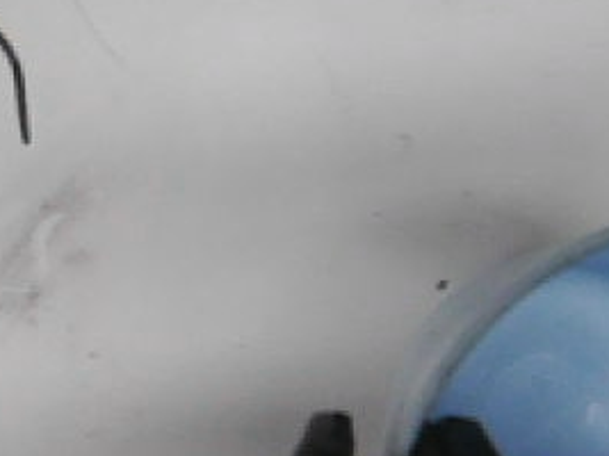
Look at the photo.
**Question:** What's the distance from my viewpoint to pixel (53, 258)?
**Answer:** About 24.1 centimeters.

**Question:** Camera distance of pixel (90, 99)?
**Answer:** About 24.2 centimeters.

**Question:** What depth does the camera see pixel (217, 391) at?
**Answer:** About 23.8 centimeters.

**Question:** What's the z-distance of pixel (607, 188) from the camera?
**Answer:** About 23.4 centimeters.

